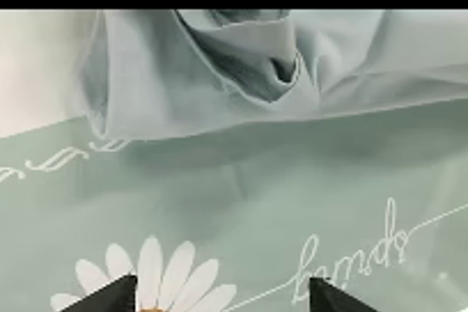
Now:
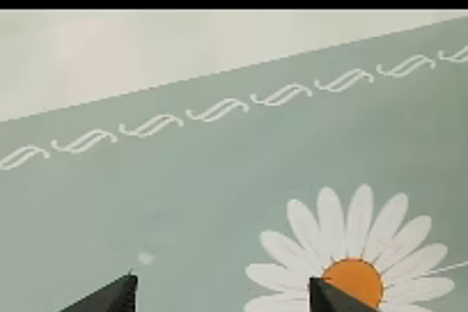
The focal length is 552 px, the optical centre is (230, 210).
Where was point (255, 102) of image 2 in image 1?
[31, 167]
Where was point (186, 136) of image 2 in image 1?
out of view
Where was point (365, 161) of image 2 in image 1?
[149, 215]
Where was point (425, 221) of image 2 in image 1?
[213, 264]
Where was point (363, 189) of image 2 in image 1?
[150, 241]
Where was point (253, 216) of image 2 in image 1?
[41, 281]
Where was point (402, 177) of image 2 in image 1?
[186, 226]
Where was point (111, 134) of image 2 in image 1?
out of view
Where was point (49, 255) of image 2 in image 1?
out of view
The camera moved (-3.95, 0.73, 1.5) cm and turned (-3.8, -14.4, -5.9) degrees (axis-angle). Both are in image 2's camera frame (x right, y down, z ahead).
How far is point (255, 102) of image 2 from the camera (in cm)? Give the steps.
Match in image 1: (31, 167)
Lens distortion: small
Corrected for the turn = (31, 167) rotated by (3.8, 14.4, 5.9) degrees = (183, 121)
Disparity in x = 183 - 255 = -72 px
Pixels from centre = 183 - 230 = -47 px
Depth = (focal length * move right - pixels from centre * move ahead) / disparity = (552 * (-3.95) - (-47) * 1.5) / (-72) = (-2180.4 - (-70.5)) / (-72) = -2109.9 / (-72) = 29.3 cm
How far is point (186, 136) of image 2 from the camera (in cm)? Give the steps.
Match in image 1: out of view, so can't triangulate
Depth ≈ 28.7 cm
